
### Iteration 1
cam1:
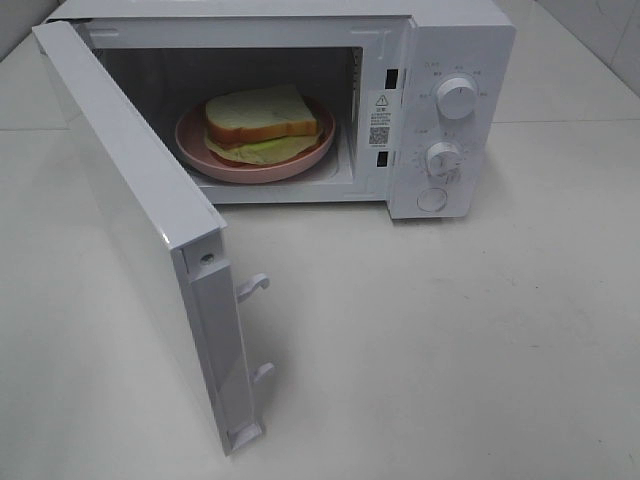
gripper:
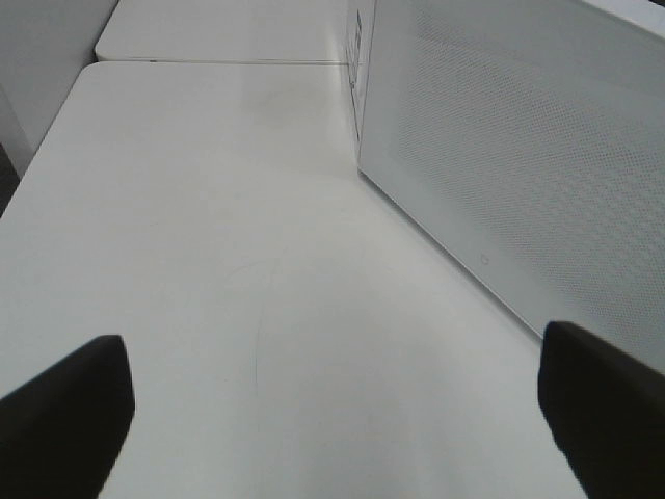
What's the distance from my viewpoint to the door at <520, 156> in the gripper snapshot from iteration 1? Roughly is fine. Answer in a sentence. The depth is 35 centimeters.
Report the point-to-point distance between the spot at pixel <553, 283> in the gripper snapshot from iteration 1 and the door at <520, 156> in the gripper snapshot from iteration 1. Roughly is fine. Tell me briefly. ~10 centimeters

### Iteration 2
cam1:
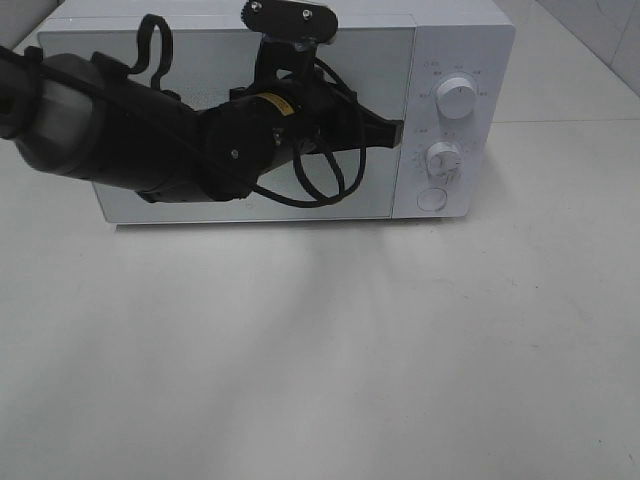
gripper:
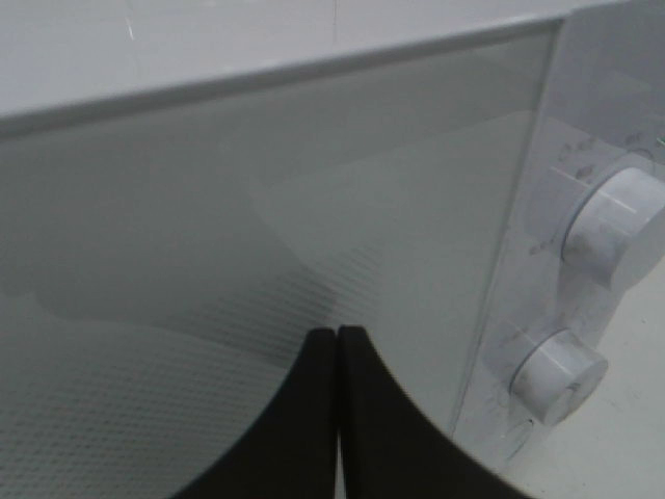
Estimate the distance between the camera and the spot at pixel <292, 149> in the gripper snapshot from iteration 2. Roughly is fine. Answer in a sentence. The spot at pixel <292, 149> in the gripper snapshot from iteration 2 sits about 9 centimeters away.
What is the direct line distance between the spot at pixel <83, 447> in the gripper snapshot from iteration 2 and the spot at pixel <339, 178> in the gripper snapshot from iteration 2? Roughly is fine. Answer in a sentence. My estimate is 7 centimeters.
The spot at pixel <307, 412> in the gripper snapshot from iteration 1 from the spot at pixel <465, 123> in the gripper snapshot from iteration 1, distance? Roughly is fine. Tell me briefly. Estimated: 24 centimeters.
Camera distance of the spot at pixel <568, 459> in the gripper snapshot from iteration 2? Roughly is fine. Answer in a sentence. The camera is 30 centimeters from the spot at pixel <568, 459> in the gripper snapshot from iteration 2.
